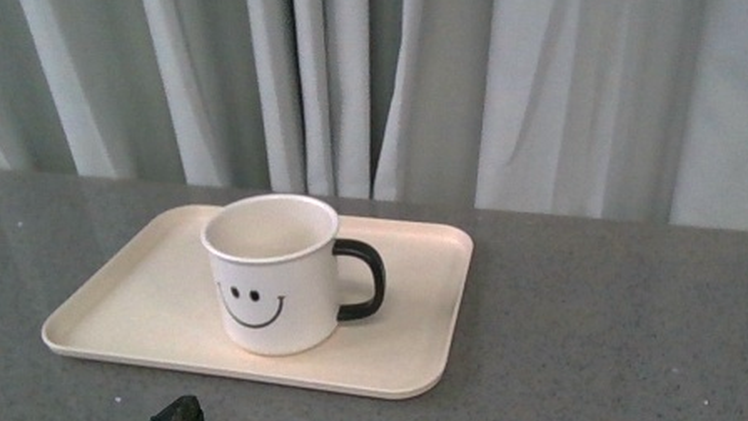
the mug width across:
11.1 cm
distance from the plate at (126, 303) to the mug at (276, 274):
18.2 cm
